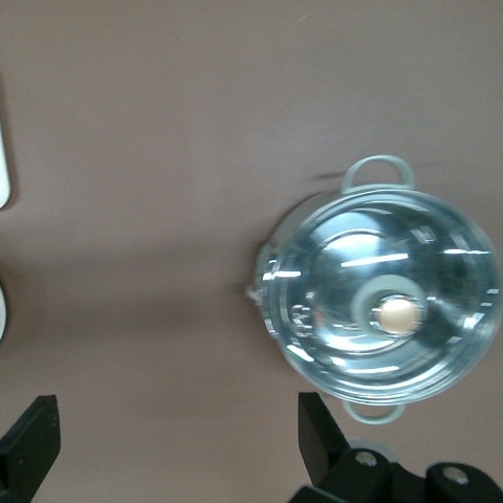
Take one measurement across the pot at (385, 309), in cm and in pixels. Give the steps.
Real size: about 24.0 cm
Edges: (305, 376), (453, 208)
Size in pixels = sqrt((453 - 305)^2 + (376 - 208)^2) = 224 px
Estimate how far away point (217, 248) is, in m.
0.58
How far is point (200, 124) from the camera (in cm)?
55.9
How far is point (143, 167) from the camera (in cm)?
57.6
